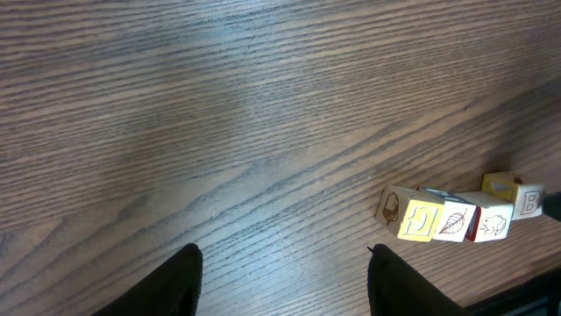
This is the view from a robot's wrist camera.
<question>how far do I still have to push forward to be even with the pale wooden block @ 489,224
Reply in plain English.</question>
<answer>The approach depth from the fingertips to the pale wooden block @ 489,224 is about 10.1 centimetres.</answer>
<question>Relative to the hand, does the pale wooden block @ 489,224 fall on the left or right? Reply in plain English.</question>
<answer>The pale wooden block @ 489,224 lies to the gripper's right.</answer>
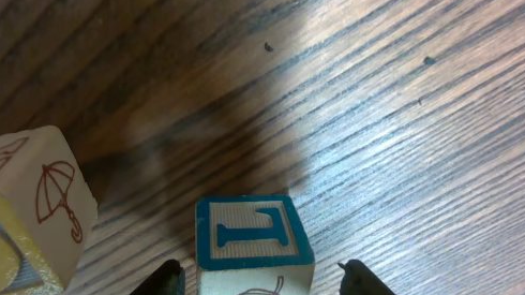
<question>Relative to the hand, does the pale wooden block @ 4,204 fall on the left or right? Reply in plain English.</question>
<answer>The pale wooden block @ 4,204 lies to the gripper's left.</answer>
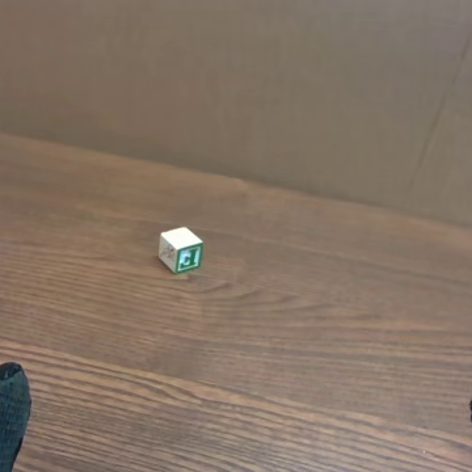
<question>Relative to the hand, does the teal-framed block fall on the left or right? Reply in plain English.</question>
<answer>The teal-framed block lies to the gripper's left.</answer>
